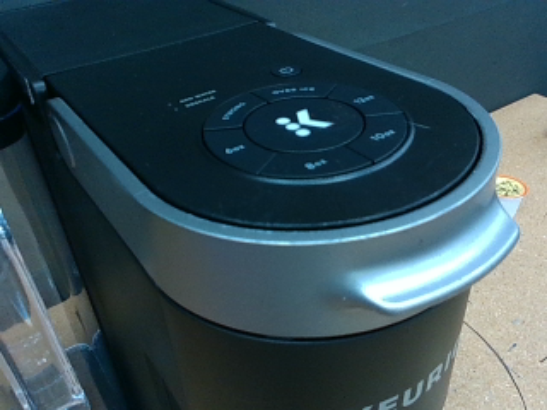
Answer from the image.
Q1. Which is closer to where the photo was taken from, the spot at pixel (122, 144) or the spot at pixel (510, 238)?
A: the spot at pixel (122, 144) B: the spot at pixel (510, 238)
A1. B

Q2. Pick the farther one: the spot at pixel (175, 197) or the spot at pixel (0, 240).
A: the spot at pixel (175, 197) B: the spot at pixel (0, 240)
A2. B

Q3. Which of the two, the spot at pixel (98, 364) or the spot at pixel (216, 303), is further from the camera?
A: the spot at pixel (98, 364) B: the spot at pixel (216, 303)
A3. A

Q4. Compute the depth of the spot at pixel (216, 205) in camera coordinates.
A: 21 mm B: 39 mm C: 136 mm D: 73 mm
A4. C

